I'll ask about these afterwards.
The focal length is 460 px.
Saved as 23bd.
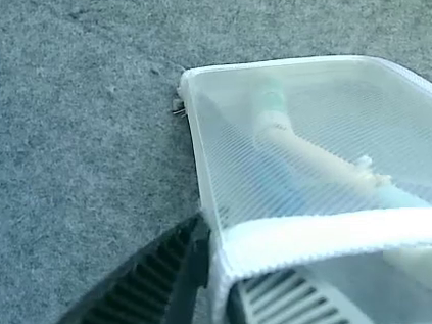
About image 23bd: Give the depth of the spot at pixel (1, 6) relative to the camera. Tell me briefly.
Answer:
The depth is 11.1 in.
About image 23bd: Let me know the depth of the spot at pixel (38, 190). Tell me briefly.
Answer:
I'd estimate 10.6 in.
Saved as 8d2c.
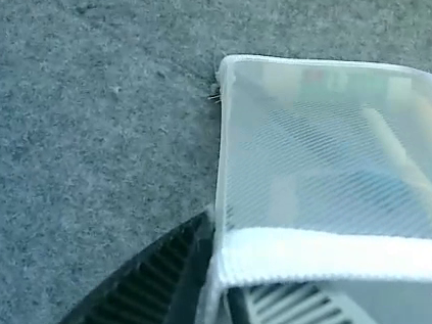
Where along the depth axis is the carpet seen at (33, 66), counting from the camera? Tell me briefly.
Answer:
Close to 10.9 in.
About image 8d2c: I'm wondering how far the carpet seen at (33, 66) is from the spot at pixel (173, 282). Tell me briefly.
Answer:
I'd say 8.4 in.
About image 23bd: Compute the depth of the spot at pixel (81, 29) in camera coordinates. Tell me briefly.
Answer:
It's 10.9 in away.
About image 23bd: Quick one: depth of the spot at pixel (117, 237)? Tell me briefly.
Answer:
Approximately 10.4 in.
